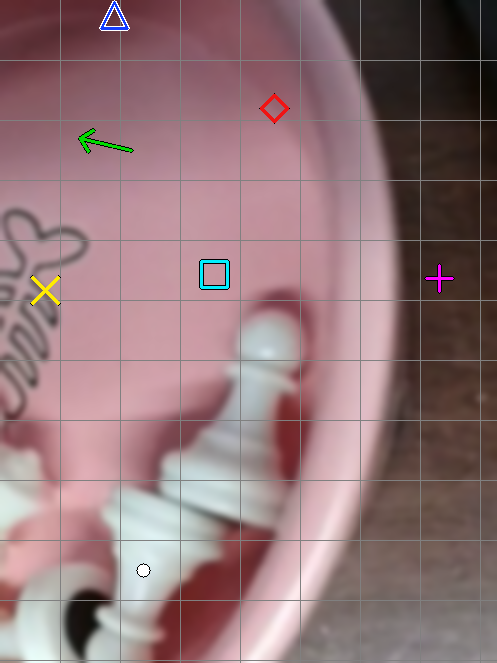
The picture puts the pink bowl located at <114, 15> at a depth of 0.097 meters.
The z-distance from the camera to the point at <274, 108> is 0.085 meters.
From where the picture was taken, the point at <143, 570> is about 0.075 meters away.
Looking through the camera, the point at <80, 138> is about 0.097 meters away.
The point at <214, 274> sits 0.087 meters from the camera.
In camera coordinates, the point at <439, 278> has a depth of 0.087 meters.
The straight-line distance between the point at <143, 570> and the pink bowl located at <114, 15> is 0.080 meters.
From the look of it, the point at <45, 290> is 0.096 meters from the camera.
